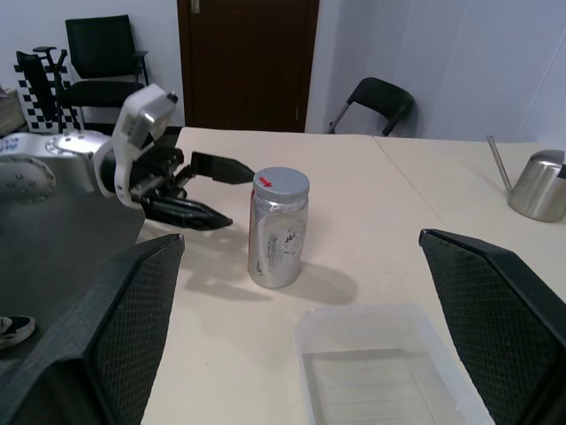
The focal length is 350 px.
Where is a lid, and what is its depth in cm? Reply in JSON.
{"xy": [504, 316], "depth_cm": 6.8}
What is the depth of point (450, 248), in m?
0.089
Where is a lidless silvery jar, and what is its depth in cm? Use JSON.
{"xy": [279, 194], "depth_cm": 29.7}
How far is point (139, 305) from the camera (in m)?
0.070
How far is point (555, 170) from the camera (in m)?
0.501
